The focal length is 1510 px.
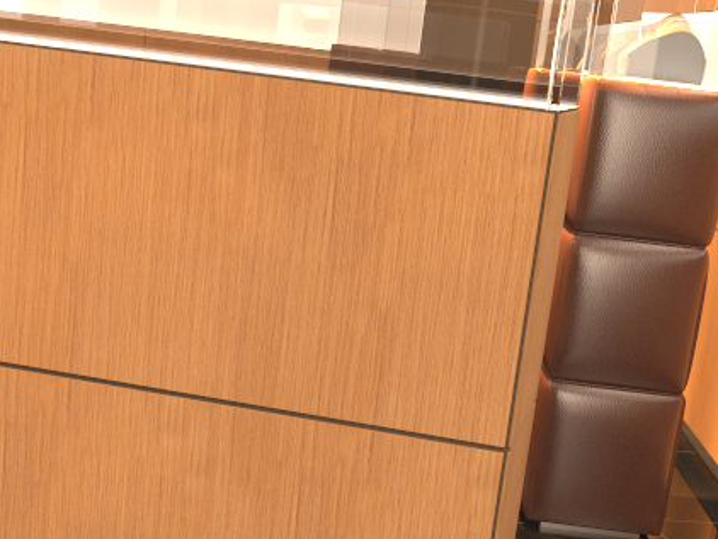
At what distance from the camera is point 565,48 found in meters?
2.23

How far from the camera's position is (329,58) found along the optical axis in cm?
230

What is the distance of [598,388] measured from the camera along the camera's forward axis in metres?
4.95

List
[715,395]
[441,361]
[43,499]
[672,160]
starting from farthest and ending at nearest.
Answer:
[715,395] → [672,160] → [43,499] → [441,361]

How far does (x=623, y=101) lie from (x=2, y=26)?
9.11 feet

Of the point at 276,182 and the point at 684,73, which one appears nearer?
the point at 276,182

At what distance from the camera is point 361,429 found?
235cm

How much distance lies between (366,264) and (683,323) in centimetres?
278

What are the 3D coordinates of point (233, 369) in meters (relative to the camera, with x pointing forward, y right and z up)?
(2.39, -0.20, -0.16)

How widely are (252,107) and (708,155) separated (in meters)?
2.79

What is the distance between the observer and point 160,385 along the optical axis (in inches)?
95.2

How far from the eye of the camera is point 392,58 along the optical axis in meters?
2.28

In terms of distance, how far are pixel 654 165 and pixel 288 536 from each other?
2746 millimetres

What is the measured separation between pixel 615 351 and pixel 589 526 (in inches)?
23.8

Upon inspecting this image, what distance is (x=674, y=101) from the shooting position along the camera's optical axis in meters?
4.80

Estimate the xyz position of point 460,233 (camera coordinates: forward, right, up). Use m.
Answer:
(2.29, 0.15, 0.05)

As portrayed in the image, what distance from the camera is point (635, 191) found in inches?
191

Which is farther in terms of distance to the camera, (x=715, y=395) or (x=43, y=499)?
(x=715, y=395)

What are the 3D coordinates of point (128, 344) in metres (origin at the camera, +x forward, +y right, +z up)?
(2.42, -0.37, -0.12)

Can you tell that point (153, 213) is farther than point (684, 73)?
No

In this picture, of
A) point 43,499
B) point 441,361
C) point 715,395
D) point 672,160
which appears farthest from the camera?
point 715,395

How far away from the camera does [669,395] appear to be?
496 centimetres

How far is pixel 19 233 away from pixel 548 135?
33.8 inches
